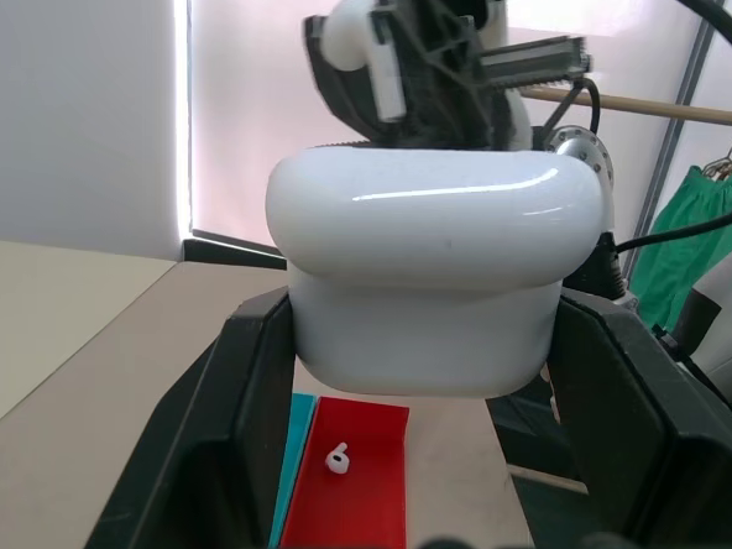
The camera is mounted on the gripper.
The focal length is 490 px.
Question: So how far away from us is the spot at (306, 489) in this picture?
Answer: 32.5 cm

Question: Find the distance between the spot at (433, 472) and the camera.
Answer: 35.7 cm

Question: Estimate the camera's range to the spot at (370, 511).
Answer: 31.4 cm

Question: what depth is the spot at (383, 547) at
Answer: 29.0 cm

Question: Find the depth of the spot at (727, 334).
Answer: 29.1 cm

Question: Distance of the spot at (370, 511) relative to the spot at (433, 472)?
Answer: 6.4 cm

